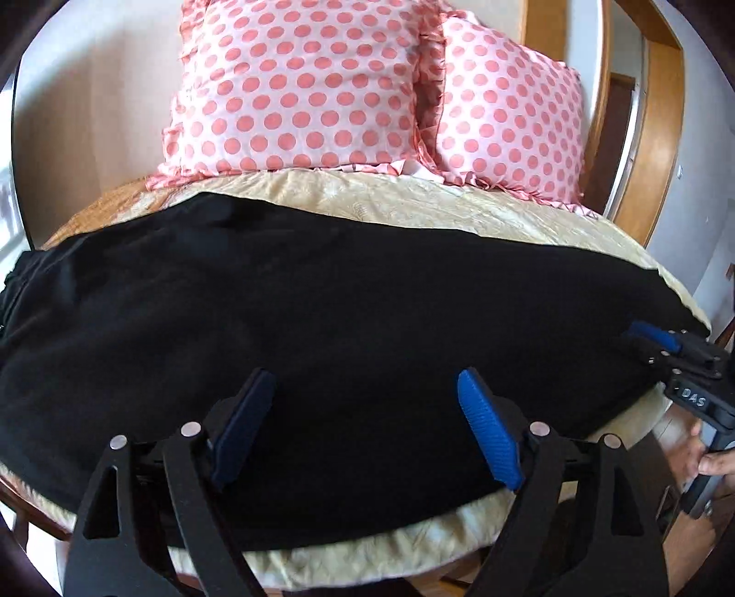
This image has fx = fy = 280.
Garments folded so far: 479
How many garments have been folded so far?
So far, 479 garments have been folded.
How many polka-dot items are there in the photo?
Two
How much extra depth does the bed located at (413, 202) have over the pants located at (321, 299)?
167 millimeters
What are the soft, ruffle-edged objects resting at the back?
They are pillows.
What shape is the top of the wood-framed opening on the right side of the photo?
Curved, like an arch
